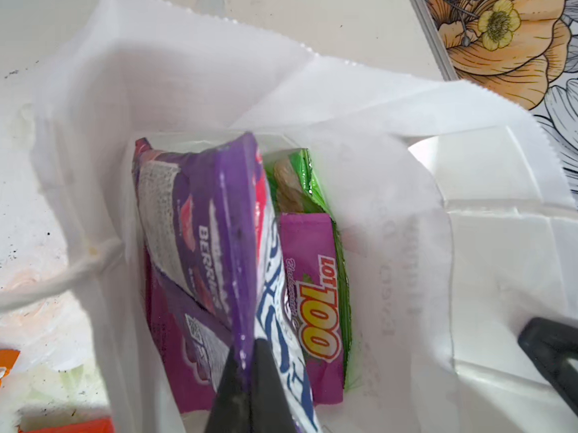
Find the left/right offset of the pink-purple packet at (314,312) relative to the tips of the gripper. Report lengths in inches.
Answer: Around 1.9 in right.
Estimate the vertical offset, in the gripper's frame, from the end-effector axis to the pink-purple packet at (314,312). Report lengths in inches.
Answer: Move 4.2 in down.
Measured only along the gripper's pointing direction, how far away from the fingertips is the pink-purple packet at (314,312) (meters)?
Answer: Approx. 0.112 m.
